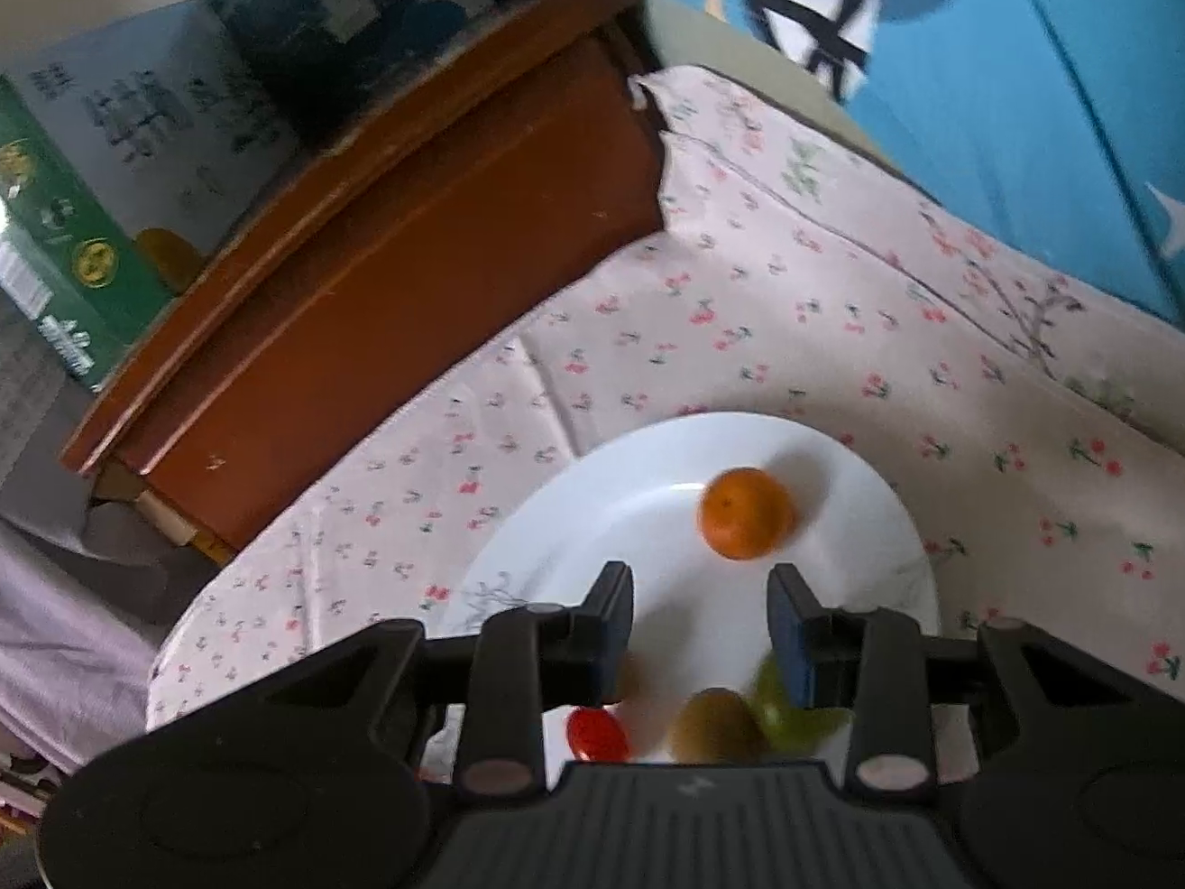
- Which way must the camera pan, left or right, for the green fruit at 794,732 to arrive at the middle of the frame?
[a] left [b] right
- b
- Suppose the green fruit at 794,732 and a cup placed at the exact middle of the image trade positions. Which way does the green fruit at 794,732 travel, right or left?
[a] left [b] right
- a
